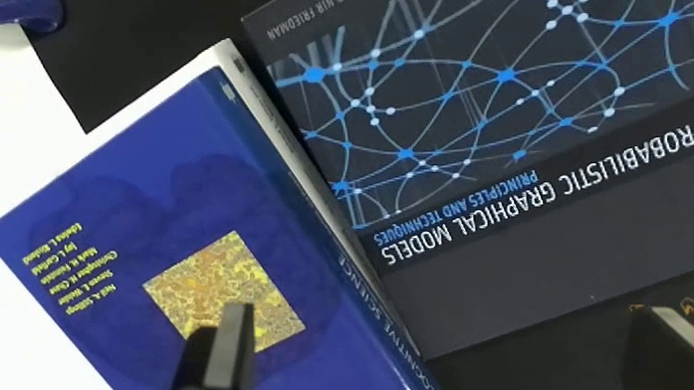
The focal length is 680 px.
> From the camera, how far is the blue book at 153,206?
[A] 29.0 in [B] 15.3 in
[B]
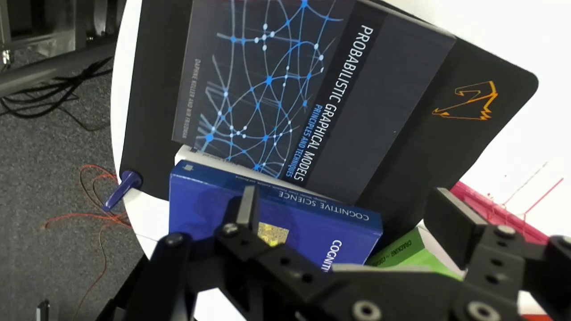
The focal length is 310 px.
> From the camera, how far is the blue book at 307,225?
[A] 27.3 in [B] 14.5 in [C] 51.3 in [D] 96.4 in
[B]
